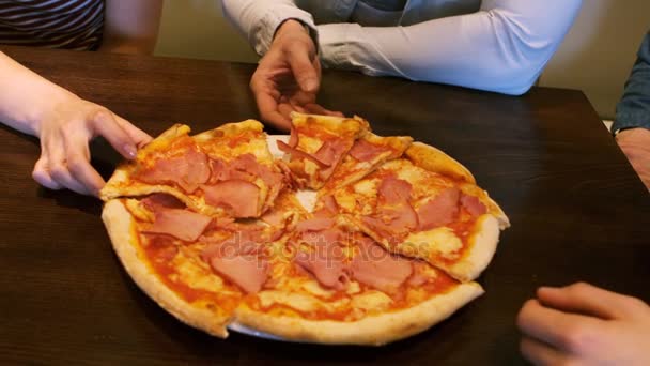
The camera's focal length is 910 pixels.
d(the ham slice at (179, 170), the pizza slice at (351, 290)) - 0.197 m
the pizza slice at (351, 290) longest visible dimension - 0.179 m
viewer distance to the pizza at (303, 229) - 0.750 m
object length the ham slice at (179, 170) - 0.064 m
